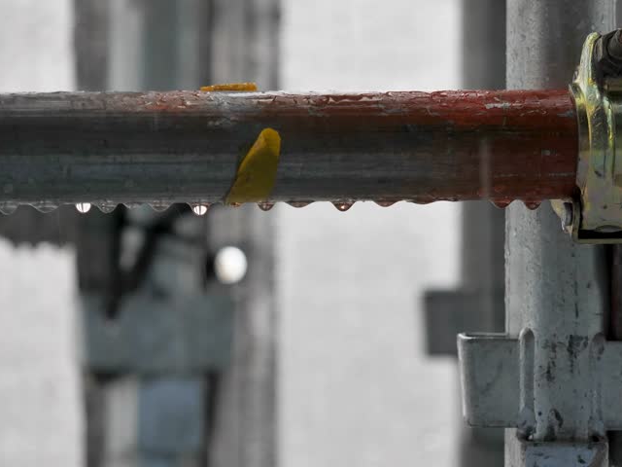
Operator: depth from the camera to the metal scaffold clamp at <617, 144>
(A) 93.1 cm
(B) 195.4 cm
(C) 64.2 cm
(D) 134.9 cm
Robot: (C)
